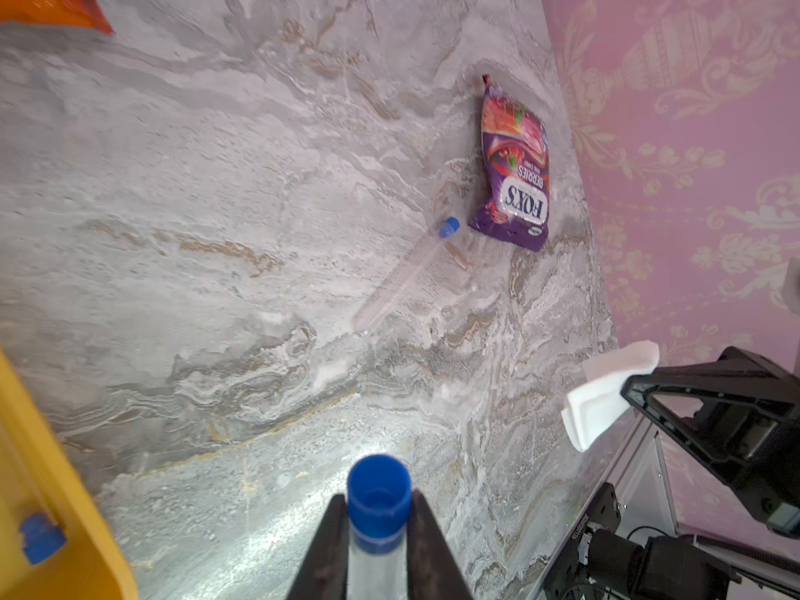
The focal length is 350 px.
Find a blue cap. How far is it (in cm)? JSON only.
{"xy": [377, 477], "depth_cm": 8.8}
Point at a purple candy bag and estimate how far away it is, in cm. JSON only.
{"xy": [513, 213], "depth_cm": 40.6}
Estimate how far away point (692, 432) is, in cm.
23.8
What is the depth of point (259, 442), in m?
0.259
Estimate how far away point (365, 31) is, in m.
0.330
